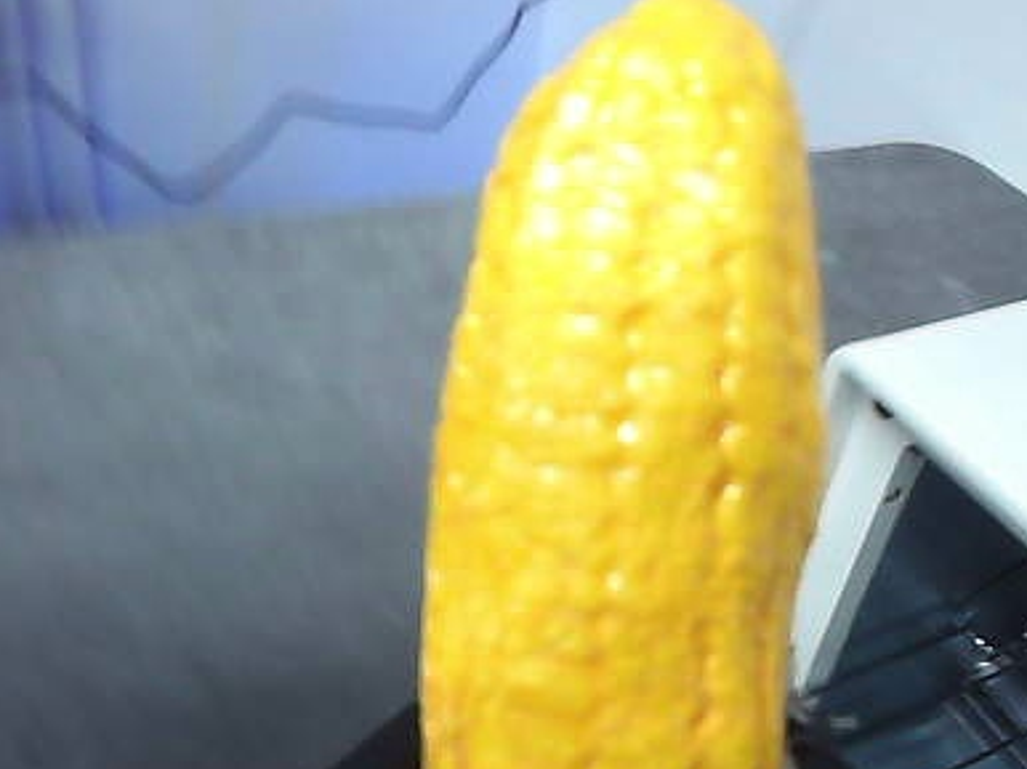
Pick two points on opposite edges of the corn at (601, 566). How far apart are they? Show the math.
Physical span ≈ 3.1 cm
Endpoints: (425, 553), (797, 581)
Apparent span = √((797 − 425)² + (581 − 553)²) = 373 px
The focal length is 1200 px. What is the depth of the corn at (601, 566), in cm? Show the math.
Depth = focal length × physical span ÷ apparent span = 1200 × 3.1 ÷ 373 = 10.0 cm
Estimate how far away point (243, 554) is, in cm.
50.7
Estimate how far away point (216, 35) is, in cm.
104.0
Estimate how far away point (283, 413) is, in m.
0.579
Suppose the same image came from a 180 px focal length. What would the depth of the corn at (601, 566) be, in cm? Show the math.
Depth = focal length × physical span ÷ apparent span = 180 × 3.1 ÷ 373 = 1.5 cm
